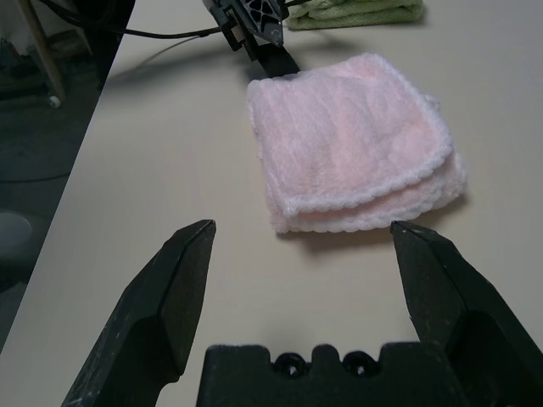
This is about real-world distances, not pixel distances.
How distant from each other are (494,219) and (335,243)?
9.9 centimetres

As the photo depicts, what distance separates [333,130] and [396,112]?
4.6 cm

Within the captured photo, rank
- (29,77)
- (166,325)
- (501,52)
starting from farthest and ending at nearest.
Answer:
(29,77)
(501,52)
(166,325)

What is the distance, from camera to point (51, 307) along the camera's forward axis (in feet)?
0.59

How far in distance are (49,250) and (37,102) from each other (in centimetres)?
184.2

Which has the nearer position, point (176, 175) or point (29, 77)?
point (176, 175)

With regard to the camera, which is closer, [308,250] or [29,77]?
[308,250]

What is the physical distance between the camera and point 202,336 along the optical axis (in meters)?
0.17

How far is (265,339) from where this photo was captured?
163mm

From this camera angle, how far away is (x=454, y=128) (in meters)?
0.26

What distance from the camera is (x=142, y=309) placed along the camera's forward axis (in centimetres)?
7.7

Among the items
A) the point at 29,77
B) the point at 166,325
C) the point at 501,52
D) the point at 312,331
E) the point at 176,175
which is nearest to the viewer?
the point at 166,325

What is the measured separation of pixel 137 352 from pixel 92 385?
0.48 inches

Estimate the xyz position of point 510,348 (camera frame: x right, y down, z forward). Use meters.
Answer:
(0.049, 0.029, 0.067)

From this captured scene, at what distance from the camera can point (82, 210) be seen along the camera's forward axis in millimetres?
226

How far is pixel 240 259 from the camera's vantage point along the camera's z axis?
0.19 metres

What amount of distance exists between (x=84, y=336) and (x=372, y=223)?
0.542 feet

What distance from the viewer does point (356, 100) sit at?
0.23 metres

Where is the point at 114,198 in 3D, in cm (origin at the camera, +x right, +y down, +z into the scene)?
(-10.5, -0.4, 23.1)

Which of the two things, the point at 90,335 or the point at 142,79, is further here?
the point at 142,79

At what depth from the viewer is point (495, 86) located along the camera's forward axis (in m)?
0.30

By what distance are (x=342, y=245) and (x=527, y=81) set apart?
257 millimetres

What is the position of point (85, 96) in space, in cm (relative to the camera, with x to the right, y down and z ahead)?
(-90.2, -53.6, 165.1)
